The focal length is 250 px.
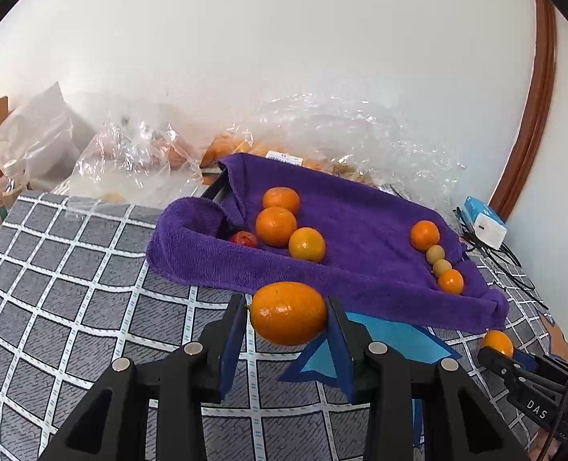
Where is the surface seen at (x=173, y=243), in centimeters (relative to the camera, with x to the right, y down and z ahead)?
(-8.0, 0.9, 16.6)

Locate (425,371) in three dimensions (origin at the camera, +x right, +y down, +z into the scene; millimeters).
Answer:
(47, 47, 63)

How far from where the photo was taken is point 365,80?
394 mm

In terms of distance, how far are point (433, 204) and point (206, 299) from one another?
449 mm

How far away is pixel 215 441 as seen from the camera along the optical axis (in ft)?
0.296

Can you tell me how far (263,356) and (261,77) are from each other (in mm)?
437

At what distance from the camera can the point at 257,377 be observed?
131 mm

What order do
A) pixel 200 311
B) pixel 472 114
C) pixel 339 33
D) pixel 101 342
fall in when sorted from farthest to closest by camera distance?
1. pixel 472 114
2. pixel 339 33
3. pixel 200 311
4. pixel 101 342

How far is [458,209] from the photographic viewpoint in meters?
0.498

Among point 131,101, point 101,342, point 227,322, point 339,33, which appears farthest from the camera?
point 131,101

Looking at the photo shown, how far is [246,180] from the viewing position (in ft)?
1.051

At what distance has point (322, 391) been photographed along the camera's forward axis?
129 mm

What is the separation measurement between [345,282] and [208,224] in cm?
11.9

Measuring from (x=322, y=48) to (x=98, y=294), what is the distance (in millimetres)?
487

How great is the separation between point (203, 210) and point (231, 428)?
164mm

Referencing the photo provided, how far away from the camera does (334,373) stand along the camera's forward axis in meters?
0.142

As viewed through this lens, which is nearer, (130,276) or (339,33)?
(130,276)

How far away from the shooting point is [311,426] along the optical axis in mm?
108

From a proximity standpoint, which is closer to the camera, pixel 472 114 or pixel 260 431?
pixel 260 431

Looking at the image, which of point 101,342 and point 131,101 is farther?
point 131,101

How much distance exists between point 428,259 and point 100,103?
2.183ft

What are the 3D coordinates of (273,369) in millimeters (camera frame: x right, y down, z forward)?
(-6, 87, 138)

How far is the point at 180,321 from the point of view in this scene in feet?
0.490
